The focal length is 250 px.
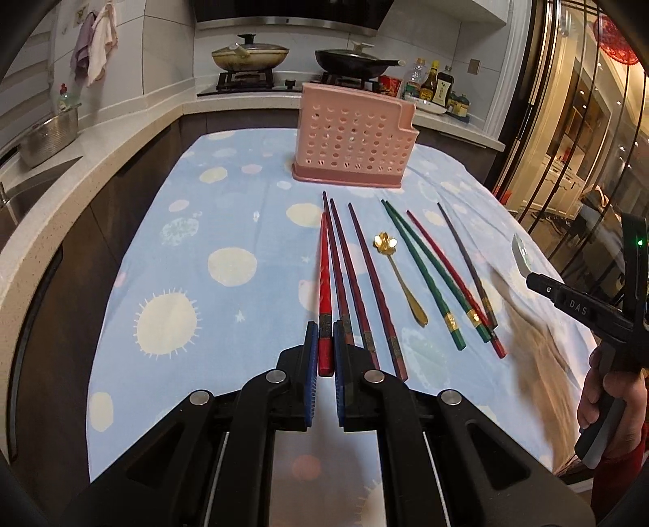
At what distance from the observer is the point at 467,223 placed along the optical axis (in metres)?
0.361

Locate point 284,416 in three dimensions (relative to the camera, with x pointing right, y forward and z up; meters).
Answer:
(-0.011, 0.059, -0.042)

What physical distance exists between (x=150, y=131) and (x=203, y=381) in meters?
0.568

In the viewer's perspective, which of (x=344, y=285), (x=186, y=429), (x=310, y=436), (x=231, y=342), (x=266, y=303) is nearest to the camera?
(x=186, y=429)

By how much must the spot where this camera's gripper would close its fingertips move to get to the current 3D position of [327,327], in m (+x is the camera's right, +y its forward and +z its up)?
(0.002, 0.002, 0.000)

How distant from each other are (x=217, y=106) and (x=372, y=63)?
0.586m

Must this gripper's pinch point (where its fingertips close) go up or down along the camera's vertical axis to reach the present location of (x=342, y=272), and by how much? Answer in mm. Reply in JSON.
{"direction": "up", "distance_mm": 26}

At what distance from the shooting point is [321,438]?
140 millimetres

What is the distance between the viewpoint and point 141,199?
1.452 ft

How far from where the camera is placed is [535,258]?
0.340m

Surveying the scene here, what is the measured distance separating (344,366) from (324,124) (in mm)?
320

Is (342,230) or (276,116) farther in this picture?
(276,116)

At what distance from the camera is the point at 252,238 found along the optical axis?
263mm

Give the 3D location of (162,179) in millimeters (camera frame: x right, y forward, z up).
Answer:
(-442, 547, 228)

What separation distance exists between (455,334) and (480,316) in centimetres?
4.9

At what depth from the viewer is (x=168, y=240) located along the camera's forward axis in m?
0.243

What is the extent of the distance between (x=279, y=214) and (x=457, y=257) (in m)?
0.236

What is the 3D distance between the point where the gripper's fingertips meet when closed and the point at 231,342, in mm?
93

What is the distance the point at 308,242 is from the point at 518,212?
284.1 cm

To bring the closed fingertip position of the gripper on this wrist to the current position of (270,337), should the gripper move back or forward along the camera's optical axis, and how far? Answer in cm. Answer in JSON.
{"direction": "forward", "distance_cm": 5.9}

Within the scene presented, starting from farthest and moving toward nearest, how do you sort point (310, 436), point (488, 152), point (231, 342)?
point (488, 152) → point (231, 342) → point (310, 436)

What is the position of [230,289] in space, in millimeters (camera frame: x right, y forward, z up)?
(-86, 214, -24)

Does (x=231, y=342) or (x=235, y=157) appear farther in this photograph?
(x=235, y=157)

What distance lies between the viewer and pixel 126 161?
1.122 ft

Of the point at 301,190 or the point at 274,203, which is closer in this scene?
the point at 274,203

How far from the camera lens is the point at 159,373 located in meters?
0.148

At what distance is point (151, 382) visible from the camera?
142 millimetres
